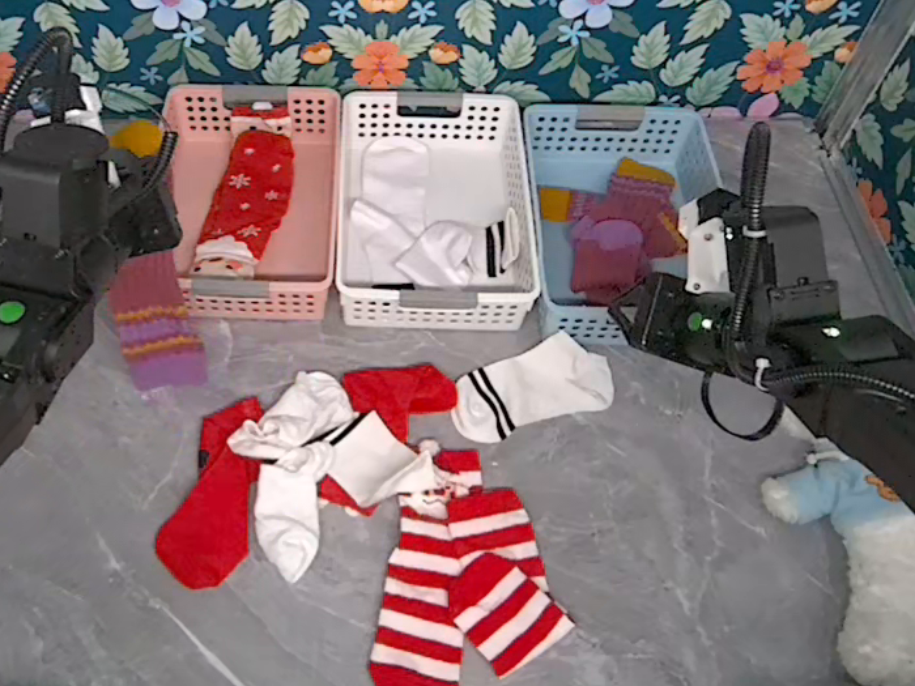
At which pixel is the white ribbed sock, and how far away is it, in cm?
(311, 437), 92.1 cm
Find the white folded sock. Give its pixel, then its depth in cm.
(558, 376), 99.1 cm
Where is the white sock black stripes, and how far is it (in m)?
(501, 238), 1.077 m
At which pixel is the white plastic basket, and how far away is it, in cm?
(433, 230), 110.3 cm
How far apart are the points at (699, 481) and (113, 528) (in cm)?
56.6
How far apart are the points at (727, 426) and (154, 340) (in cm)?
51.3
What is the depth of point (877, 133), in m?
1.187
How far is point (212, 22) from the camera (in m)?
1.143
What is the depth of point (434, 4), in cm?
112.4
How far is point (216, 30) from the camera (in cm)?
115.6
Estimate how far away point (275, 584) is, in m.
0.863
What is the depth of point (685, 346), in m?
0.764
